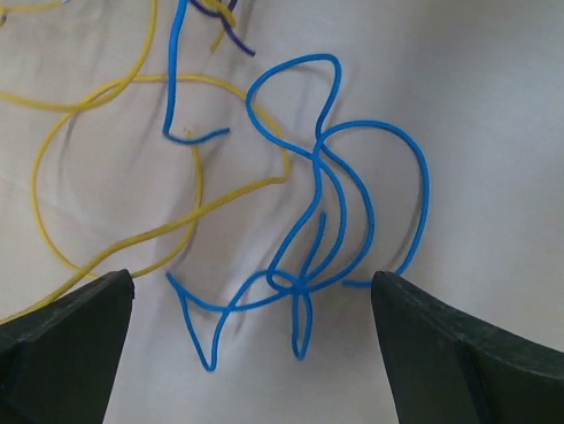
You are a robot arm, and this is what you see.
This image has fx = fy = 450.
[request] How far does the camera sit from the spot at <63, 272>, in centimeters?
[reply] 18.0 cm
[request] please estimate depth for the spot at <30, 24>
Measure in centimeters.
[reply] 16.6 cm
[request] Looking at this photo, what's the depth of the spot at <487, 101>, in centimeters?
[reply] 15.1 cm
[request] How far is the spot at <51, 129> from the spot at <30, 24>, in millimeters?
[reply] 38 mm
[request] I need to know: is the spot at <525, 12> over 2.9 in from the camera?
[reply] yep
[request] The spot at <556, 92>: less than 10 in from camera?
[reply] yep
